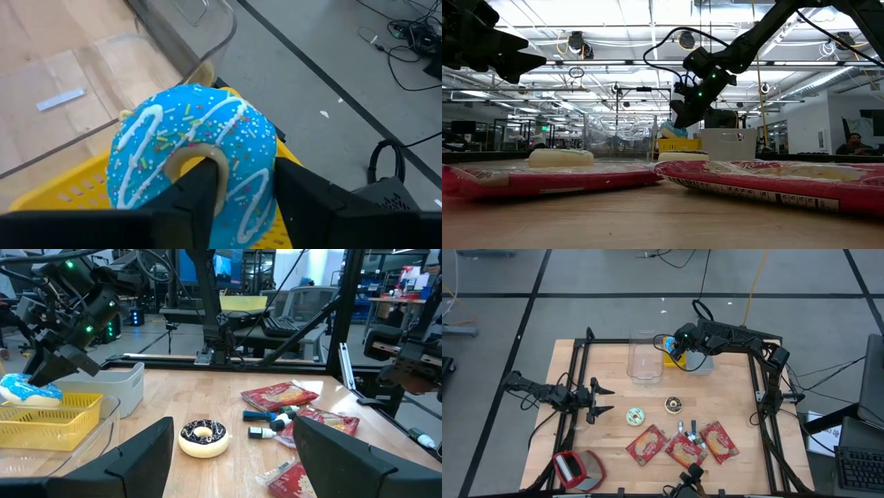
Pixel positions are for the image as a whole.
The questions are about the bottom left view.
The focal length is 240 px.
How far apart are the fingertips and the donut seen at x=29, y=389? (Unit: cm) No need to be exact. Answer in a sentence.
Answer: Measured from the fingertips, the donut seen at x=29, y=389 is 39 centimeters away.
